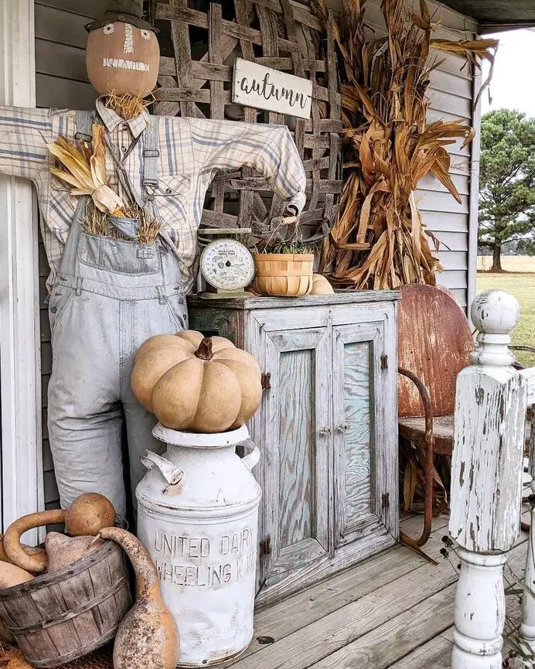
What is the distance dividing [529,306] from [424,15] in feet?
21.9

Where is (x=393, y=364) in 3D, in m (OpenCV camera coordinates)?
(0.55, 0.13, 3.04)

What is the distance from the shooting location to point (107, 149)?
94.6 inches

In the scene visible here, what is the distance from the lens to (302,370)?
2.65 meters

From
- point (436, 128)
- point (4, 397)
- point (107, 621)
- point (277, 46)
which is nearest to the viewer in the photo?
point (107, 621)

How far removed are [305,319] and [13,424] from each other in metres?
1.15

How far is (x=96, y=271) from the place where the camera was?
2.32 meters

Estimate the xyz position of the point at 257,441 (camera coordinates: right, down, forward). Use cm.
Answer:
(-4, 38, 249)

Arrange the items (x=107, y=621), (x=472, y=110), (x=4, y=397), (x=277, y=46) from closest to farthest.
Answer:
(x=107, y=621) → (x=4, y=397) → (x=277, y=46) → (x=472, y=110)

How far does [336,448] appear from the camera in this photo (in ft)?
9.11

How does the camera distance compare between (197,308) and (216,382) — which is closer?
(216,382)

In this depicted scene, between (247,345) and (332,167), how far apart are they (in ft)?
4.61

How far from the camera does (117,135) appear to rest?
240cm

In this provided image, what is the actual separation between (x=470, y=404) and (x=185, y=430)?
995 mm

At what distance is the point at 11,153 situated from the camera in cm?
233

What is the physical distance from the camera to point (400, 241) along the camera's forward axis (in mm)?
3708

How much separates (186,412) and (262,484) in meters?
0.57

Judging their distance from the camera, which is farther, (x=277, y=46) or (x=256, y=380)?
(x=277, y=46)

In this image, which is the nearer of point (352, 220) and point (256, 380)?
point (256, 380)

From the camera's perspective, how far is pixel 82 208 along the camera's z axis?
238cm

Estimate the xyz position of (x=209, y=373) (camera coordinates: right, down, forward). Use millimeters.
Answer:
(-178, 120, 2098)

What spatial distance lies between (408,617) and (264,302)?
122 cm

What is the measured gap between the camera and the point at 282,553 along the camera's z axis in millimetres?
2581
